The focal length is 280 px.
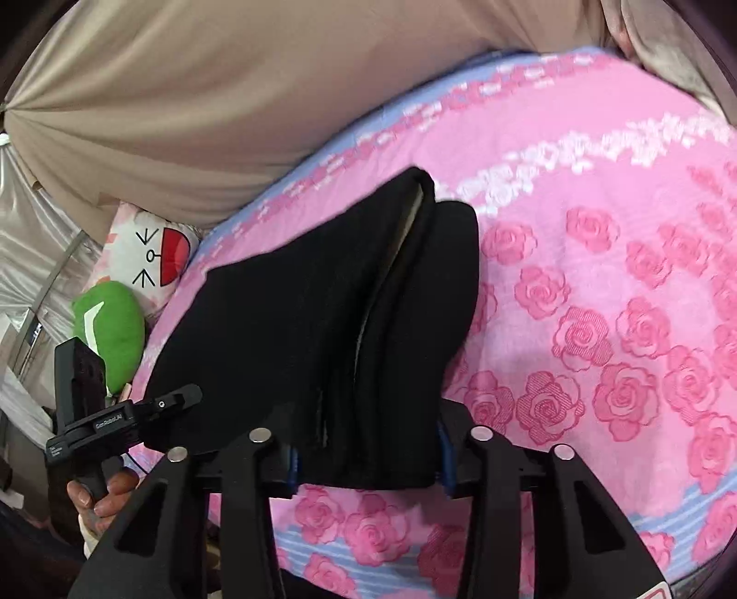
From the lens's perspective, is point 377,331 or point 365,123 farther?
point 365,123

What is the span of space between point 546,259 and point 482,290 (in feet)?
0.135

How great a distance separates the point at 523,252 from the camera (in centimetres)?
14.2

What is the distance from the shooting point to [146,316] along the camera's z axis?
65.8cm

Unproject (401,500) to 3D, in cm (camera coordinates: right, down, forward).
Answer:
(1.4, 8.6, 10.7)

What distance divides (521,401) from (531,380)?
0.033 feet

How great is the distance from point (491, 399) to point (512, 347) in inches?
1.04

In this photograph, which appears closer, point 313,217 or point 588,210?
point 588,210

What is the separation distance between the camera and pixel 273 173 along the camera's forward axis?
57.2cm

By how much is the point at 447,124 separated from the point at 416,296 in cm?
29.2

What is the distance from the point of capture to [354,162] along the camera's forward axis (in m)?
0.385

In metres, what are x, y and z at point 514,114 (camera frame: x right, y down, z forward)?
(0.159, -0.214, 0.228)

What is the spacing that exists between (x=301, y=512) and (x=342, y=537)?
3.4cm

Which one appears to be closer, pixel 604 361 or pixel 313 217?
pixel 604 361

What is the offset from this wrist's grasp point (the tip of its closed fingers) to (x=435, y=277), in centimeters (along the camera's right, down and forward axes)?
(3.0, -5.1, 0.2)

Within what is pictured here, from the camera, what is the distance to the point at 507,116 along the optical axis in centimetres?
23.3

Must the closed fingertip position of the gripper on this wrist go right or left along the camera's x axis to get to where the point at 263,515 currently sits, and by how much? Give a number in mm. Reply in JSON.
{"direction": "left", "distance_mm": 25}

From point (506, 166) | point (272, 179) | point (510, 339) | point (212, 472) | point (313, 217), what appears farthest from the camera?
point (272, 179)

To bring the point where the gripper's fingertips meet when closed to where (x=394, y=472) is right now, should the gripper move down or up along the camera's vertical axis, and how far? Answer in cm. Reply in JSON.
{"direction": "down", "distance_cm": 2.0}

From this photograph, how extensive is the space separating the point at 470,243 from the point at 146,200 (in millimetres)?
902

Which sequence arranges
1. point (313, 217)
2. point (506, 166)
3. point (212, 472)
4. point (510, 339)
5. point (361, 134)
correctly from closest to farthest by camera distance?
point (212, 472) < point (510, 339) < point (506, 166) < point (313, 217) < point (361, 134)

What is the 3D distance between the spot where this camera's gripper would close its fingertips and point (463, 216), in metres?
0.107

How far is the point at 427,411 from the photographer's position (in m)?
0.096

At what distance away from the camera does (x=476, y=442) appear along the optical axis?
0.072m

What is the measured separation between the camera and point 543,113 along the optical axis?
199 mm

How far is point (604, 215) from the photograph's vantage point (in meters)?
0.118

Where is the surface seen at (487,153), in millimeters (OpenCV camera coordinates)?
(107, -141, 215)
